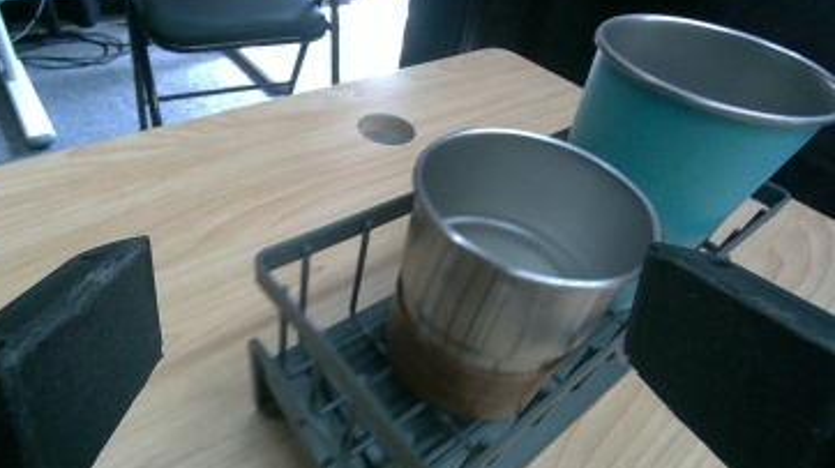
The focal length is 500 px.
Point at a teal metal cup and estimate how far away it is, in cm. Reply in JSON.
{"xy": [706, 102], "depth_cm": 15.6}
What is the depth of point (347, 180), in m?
0.37
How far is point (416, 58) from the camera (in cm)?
164.1
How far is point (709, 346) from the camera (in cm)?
7.4
